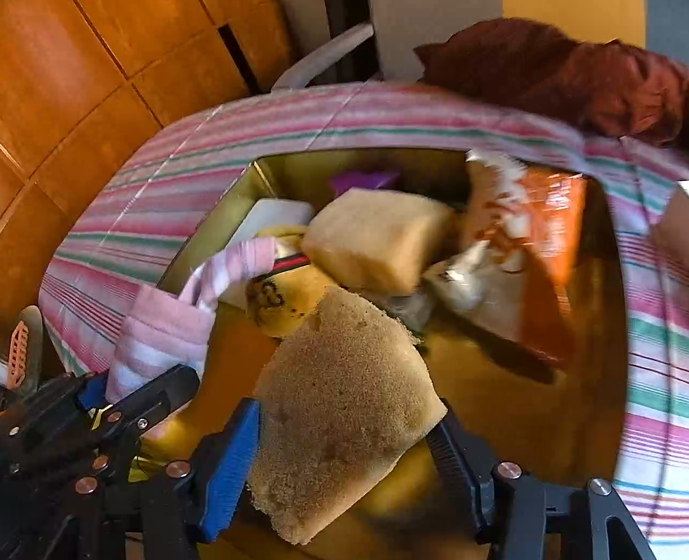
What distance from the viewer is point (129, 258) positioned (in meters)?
0.35

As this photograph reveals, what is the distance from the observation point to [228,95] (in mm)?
972

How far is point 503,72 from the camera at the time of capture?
27.2cm

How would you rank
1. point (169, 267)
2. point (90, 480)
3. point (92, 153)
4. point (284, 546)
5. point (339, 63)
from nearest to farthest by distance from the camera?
point (90, 480), point (284, 546), point (169, 267), point (92, 153), point (339, 63)

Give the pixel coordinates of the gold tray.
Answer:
(607, 284)

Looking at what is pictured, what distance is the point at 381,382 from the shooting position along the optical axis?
0.10 metres

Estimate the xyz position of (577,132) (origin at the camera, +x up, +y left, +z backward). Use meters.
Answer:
(0.166, -0.246, -0.263)

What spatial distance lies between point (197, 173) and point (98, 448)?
1.337 feet

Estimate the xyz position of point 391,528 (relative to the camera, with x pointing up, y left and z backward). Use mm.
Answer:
(-127, -25, -134)

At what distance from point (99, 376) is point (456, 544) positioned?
0.21 metres

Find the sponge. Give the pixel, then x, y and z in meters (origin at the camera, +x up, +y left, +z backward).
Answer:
[343, 424], at (-0.046, 0.000, -0.098)

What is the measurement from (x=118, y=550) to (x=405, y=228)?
16.9 cm

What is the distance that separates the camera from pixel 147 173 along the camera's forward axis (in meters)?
0.51

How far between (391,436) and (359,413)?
13mm

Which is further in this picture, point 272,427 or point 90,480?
point 272,427

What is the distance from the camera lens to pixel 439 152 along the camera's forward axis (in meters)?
0.21

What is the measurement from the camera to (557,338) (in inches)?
5.17

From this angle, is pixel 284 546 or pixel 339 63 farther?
pixel 339 63

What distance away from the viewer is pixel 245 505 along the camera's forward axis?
0.523 feet
